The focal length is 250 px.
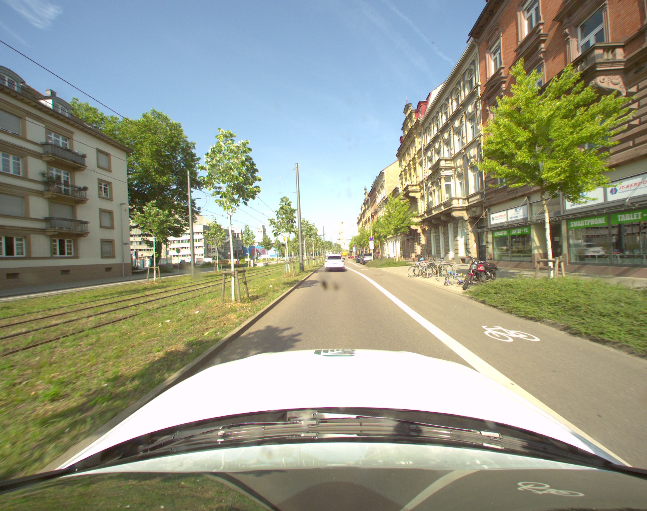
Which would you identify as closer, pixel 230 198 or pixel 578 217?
pixel 230 198

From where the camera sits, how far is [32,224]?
21.4 meters

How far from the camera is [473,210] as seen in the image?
19.1m

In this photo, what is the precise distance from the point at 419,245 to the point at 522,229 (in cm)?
1980

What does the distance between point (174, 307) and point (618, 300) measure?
11303mm

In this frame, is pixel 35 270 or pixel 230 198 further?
pixel 35 270

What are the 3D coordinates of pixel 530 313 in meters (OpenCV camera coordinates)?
(4.59, 1.26, 5.46)

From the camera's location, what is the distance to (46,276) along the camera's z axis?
73.1 ft

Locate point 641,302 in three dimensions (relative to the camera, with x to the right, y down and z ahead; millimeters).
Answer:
(5394, 791, 4121)

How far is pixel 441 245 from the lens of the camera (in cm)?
2645

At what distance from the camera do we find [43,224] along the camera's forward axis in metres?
22.2

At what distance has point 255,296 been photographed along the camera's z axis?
9.09 meters

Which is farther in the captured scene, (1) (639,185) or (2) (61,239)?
(2) (61,239)

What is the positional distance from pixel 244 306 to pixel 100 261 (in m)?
28.8

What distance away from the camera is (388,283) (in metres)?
12.6

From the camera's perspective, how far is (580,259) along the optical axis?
452 inches

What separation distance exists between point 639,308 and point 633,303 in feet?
0.41

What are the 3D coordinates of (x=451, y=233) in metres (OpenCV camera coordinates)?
(12.51, -2.10, 24.21)

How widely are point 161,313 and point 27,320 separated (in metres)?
4.04

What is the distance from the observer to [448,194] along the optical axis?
955 inches

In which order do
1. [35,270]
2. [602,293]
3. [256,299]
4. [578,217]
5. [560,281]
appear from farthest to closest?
1. [35,270]
2. [578,217]
3. [256,299]
4. [560,281]
5. [602,293]

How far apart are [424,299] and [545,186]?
5.25m

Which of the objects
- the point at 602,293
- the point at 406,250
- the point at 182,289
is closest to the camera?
the point at 602,293
